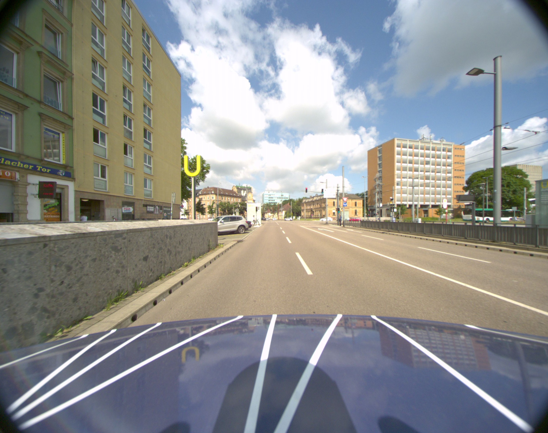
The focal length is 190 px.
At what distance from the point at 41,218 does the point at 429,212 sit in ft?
337

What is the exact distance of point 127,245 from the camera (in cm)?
359

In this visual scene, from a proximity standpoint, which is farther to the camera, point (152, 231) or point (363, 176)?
point (363, 176)

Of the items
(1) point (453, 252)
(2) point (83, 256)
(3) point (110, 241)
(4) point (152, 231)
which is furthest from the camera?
(1) point (453, 252)

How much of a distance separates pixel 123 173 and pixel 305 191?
78.8 ft

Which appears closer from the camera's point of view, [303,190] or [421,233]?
[421,233]

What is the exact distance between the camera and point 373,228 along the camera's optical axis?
20717 mm

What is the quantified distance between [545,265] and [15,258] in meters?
12.9

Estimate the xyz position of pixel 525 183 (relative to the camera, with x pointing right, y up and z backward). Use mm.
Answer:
(85258, 12092, -65656)

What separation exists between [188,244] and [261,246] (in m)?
5.12

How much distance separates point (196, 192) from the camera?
130 ft

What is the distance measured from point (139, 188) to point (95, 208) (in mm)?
4463

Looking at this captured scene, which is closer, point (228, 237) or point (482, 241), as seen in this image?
point (482, 241)

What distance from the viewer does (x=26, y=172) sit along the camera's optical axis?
10.6m

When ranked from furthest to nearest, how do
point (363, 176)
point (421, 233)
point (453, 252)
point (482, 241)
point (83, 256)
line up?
point (363, 176) → point (421, 233) → point (482, 241) → point (453, 252) → point (83, 256)

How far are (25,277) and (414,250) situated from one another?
11669mm

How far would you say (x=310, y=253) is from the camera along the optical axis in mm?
8440

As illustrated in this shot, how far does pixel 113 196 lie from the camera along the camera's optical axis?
16.5m

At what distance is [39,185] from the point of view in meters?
11.2

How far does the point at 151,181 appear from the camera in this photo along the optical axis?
22022mm

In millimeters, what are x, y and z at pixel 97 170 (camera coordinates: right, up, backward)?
(-14057, 3768, -15231)

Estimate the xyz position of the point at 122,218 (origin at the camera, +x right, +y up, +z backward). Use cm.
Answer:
(-1409, 5, -1783)

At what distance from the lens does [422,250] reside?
9051mm
